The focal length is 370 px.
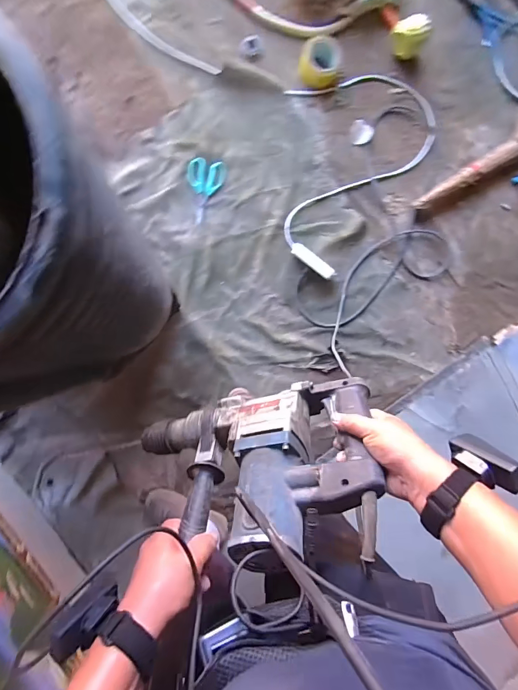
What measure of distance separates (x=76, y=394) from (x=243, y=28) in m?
1.119

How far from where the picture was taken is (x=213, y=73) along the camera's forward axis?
3.420 feet

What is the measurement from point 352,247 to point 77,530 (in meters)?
1.131

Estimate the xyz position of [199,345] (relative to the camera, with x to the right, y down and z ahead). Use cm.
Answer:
(-17.7, 0.2, 109.6)

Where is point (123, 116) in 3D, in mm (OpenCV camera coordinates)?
(-375, -633, 1026)

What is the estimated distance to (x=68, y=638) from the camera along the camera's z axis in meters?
0.339

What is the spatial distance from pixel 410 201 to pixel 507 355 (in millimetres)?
565

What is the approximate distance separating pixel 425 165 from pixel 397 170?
0.093 meters

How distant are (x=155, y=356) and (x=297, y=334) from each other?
427 mm

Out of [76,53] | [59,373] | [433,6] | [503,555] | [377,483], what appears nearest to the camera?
[503,555]

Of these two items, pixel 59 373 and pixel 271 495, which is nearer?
pixel 271 495

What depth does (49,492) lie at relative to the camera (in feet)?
3.358

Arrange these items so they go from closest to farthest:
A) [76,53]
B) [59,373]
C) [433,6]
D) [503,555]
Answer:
[503,555]
[59,373]
[76,53]
[433,6]

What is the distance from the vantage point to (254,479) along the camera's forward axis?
1.431 ft

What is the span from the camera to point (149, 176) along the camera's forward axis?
1.032 metres

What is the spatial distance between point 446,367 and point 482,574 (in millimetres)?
922

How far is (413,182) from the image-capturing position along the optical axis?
3.744ft

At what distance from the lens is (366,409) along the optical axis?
0.496 metres

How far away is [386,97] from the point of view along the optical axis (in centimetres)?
110.5

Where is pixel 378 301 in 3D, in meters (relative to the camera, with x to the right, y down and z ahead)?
(0.362, -0.131, 1.128)

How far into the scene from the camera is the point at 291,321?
42.66 inches

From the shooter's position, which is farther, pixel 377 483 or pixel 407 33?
pixel 407 33

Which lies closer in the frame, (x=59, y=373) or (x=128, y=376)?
(x=59, y=373)
